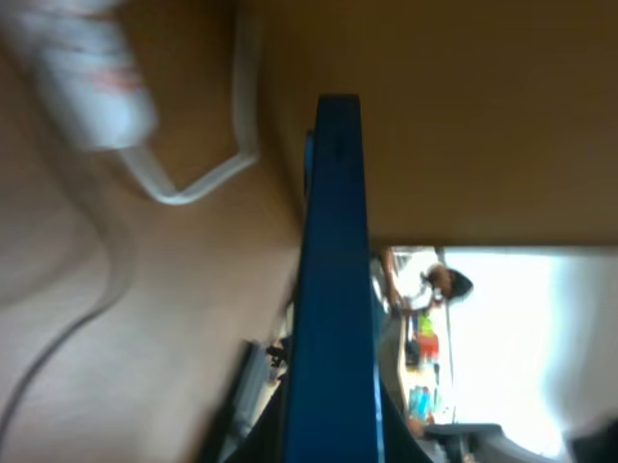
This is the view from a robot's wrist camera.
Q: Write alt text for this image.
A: A tilted, blurry close-up of a dark blue bar in front of a brown surface, with a bright, cluttered room behind.
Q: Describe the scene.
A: A long, dark blue bar rises up the middle of the view, in front of a blurry brown surface. A white object and a thin dark cord are on the left, out of focus. At the lower right there is a bright area with a person and some colourful items in the background.
Q: Distance of the point at 334,259 from the lens, in mm? Format: JSON
A: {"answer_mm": 86}
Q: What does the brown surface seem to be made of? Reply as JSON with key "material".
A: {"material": "wood or a wood-like board"}
